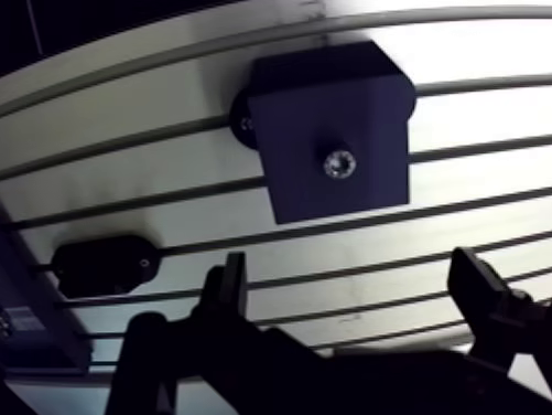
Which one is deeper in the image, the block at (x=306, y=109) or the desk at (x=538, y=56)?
the desk

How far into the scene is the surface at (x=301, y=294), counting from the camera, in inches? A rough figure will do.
~14 in

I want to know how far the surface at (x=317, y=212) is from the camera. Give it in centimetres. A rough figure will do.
~23 cm

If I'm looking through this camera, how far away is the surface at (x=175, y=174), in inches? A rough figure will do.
~12 in

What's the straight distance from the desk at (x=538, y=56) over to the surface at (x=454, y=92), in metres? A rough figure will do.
~0.07 m

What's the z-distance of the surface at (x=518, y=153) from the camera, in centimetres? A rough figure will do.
~28 cm

